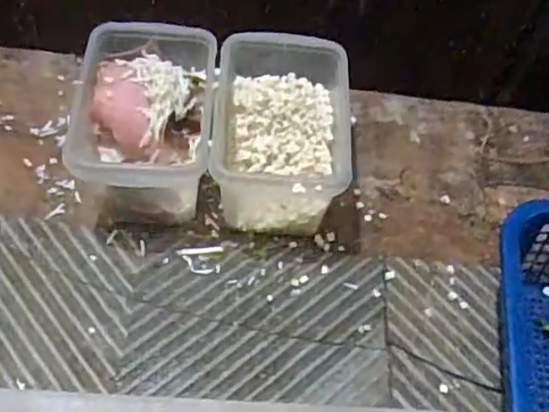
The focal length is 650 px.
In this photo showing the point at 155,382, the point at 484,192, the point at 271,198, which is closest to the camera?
the point at 155,382

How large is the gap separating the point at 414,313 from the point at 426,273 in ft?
0.126

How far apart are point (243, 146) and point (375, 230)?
0.445 feet

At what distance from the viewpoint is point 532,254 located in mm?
496

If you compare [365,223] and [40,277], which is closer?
[40,277]

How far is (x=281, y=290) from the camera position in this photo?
1.687ft

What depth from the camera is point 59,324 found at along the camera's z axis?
0.484 metres

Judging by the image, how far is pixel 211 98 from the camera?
1.640 ft

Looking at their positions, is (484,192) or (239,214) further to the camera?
(484,192)

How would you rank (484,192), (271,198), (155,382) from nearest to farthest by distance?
(155,382) < (271,198) < (484,192)

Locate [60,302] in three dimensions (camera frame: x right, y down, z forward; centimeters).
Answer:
(-16.4, 7.4, 49.5)

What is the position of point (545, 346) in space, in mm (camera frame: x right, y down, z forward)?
(207, 108, 498)

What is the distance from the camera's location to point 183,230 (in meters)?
0.548

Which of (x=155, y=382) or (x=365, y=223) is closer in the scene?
(x=155, y=382)

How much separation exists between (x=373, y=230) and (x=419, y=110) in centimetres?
14.8

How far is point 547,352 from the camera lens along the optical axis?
0.495 m

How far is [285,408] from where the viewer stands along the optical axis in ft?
1.510

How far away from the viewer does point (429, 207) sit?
57.8 centimetres

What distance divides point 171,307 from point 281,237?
4.38 inches

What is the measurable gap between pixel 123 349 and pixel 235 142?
0.634 feet

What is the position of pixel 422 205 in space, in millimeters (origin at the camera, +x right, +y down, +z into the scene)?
(131, -1, 578)

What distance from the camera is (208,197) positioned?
552 millimetres

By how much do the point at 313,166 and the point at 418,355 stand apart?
6.68 inches
